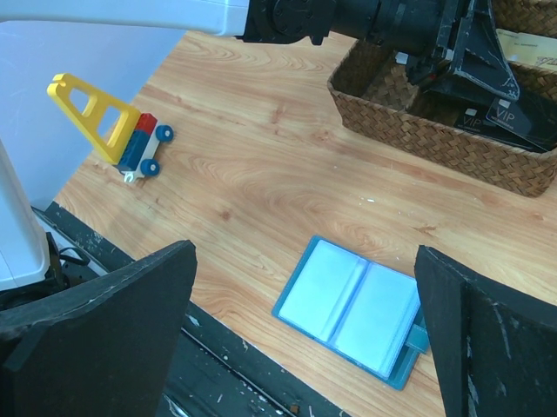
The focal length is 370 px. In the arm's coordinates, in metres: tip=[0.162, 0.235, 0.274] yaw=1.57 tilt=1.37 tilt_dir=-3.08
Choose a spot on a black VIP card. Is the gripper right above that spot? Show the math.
Black VIP card: pixel (533, 117)
Spot straight below the gripper: (394, 337)
Gap right in the image: about 0.165 m
Gap up in the image: about 0.206 m
Image right, in the arm's axes = (cos(yaw), sin(yaw)) = (cos(1.57), sin(1.57)) = (0.001, 1.000)
Image up, in the arm's axes = (-sin(yaw), cos(yaw)) = (-1.000, 0.001)
Move = gap right * image right + gap up * image up = 0.165 * (0.001, 1.000) + 0.206 * (-1.000, 0.001) = (-0.206, 0.165) m
New position = tip + move = (0.162, 0.235) + (-0.206, 0.165) = (-0.044, 0.400) m
Distance to move = sqrt((-0.206)^2 + 0.165^2) = 0.264 m
Lined up (within 0.02 m)? 0.264 >= 0.02, so no
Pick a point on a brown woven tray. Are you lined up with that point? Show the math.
Brown woven tray: pixel (402, 117)
Spot straight below the gripper: (394, 337)
Gap right in the image: about 0.037 m
Gap up in the image: about 0.213 m
Image right, in the arm's axes = (cos(yaw), sin(yaw)) = (cos(1.57), sin(1.57)) = (0.001, 1.000)
Image up, in the arm's axes = (-sin(yaw), cos(yaw)) = (-1.000, 0.001)
Move = gap right * image right + gap up * image up = 0.037 * (0.001, 1.000) + 0.213 * (-1.000, 0.001) = (-0.213, 0.037) m
New position = tip + move = (0.162, 0.235) + (-0.213, 0.037) = (-0.051, 0.272) m
Distance to move = sqrt((-0.213)^2 + 0.037^2) = 0.216 m
Lined up (within 0.02 m)? 0.216 >= 0.02, so no
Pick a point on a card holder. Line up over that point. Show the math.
Card holder: pixel (348, 300)
Spot straight below the gripper: (394, 337)
Gap right in the image: about -0.046 m
Gap up in the image: about 0.041 m
Image right, in the arm's axes = (cos(yaw), sin(yaw)) = (cos(1.57), sin(1.57)) = (0.001, 1.000)
Image up, in the arm's axes = (-sin(yaw), cos(yaw)) = (-1.000, 0.001)
Move = gap right * image right + gap up * image up = -0.046 * (0.001, 1.000) + 0.041 * (-1.000, 0.001) = (-0.041, -0.046) m
New position = tip + move = (0.162, 0.235) + (-0.041, -0.046) = (0.121, 0.189) m
Distance to move = sqrt((-0.041)^2 + (-0.046)^2) = 0.062 m
Lined up before the move (within 0.02 m)? 0.062 >= 0.02, so no
